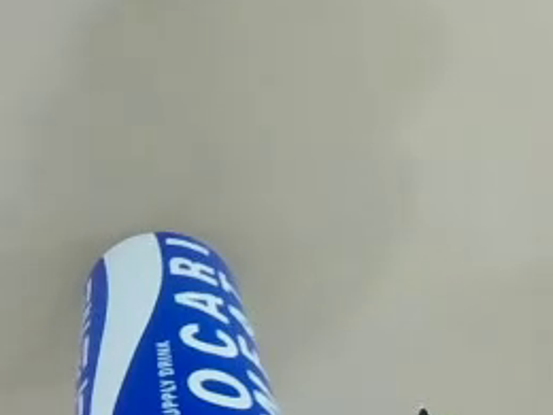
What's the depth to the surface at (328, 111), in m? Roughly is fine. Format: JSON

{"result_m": 0.25}

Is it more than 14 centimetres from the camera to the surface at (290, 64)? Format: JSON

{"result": true}

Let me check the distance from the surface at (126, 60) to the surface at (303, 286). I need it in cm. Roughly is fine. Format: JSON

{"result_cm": 10}

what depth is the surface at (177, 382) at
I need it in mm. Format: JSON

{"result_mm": 168}

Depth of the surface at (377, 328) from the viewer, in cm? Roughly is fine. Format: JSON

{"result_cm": 28}

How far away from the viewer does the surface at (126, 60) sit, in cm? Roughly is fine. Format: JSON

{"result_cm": 23}

